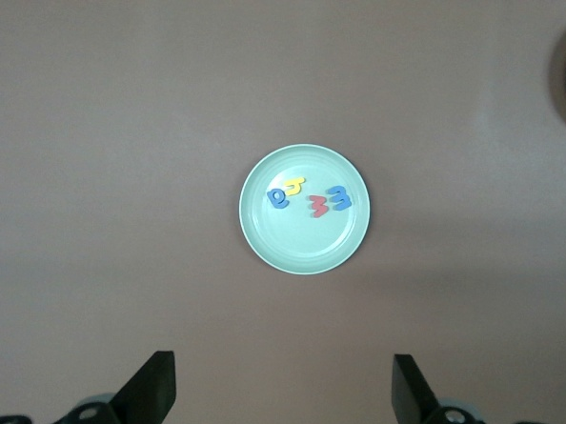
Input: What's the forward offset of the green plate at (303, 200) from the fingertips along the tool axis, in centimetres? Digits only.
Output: 42.3
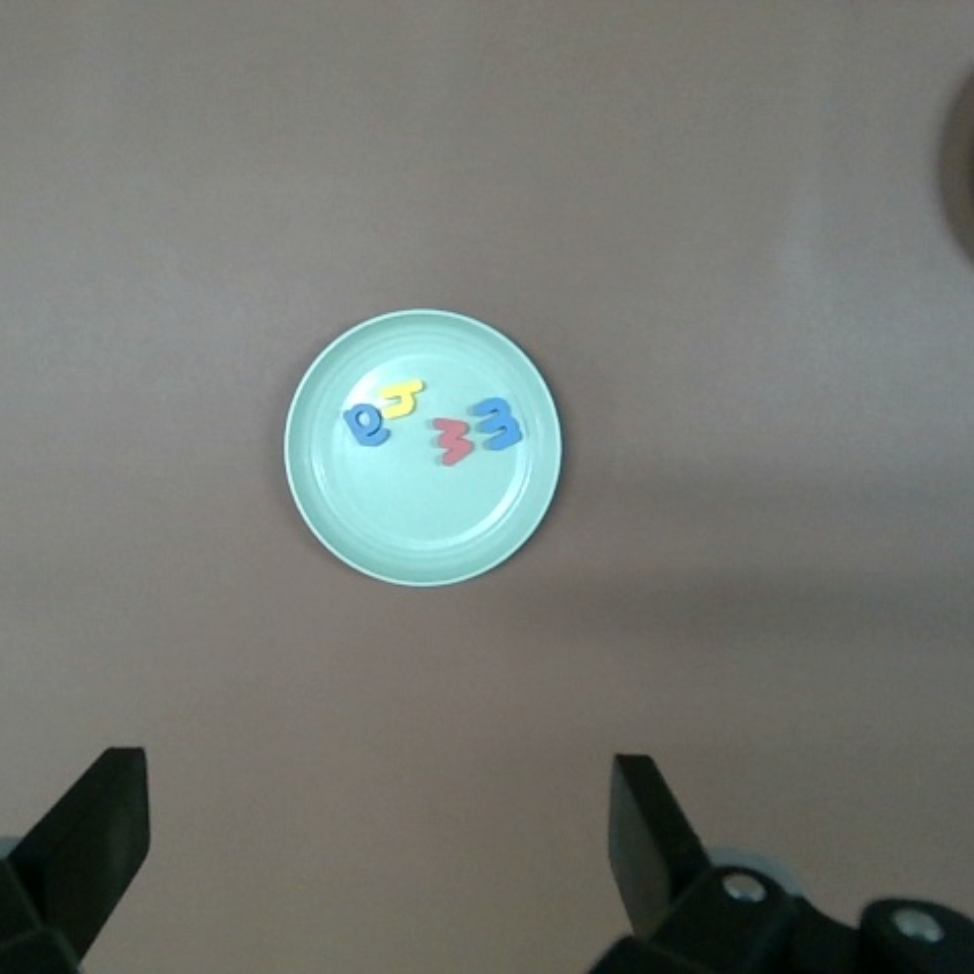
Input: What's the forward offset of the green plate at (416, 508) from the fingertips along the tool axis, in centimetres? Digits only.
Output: 42.8
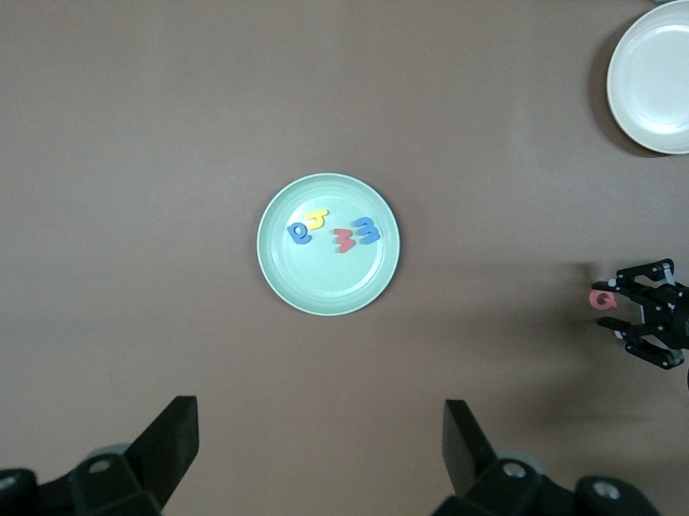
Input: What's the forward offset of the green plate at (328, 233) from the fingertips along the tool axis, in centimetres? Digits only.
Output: 44.1
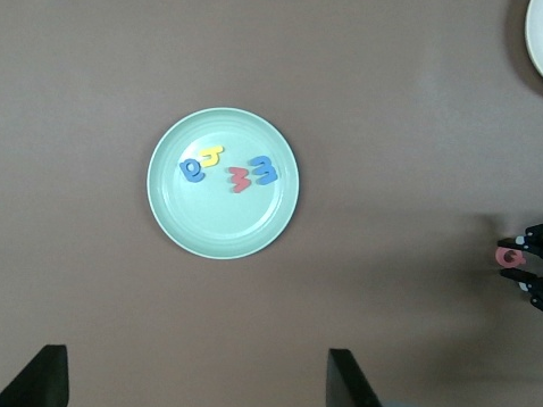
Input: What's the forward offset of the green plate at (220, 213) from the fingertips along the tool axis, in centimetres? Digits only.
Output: 43.8
